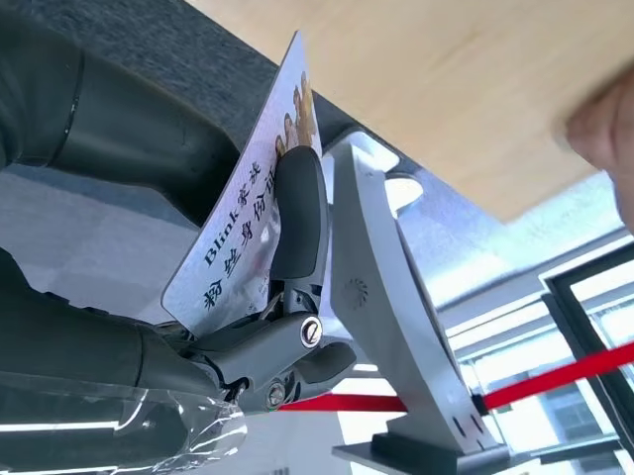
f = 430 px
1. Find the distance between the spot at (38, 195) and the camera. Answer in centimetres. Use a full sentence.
From the lens, the spot at (38, 195) is about 134.6 centimetres away.
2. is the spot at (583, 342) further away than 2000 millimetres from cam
yep
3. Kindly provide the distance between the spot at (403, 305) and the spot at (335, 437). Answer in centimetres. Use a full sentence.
The estimated distance from the spot at (335, 437) to the spot at (403, 305) is 205.6 centimetres.
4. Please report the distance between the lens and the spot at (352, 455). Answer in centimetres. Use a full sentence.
The spot at (352, 455) lies at roughly 102.7 centimetres from the camera.
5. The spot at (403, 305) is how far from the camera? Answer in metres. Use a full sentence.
The z-distance from the camera to the spot at (403, 305) is 1.236 metres.
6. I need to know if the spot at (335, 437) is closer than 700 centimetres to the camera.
yep
